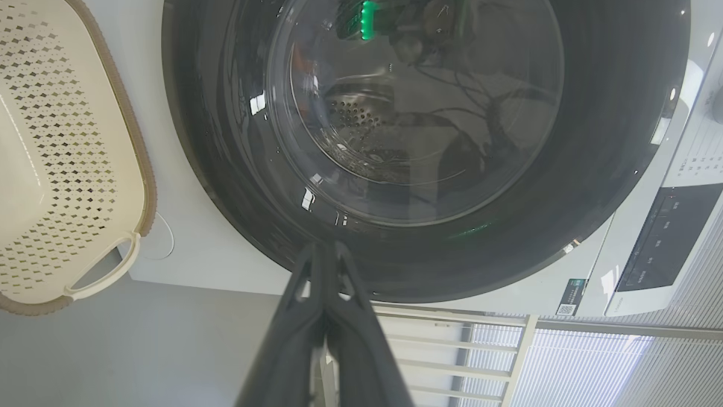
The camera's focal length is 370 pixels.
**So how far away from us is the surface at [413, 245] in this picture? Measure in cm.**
42.0 cm, roughly.

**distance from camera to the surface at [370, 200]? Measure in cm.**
I'd say 42.0 cm.

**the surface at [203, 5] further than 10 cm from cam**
yes

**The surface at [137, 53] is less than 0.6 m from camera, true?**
yes

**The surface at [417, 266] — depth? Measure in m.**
0.416 m or so.

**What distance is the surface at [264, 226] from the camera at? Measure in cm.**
40.1 cm.

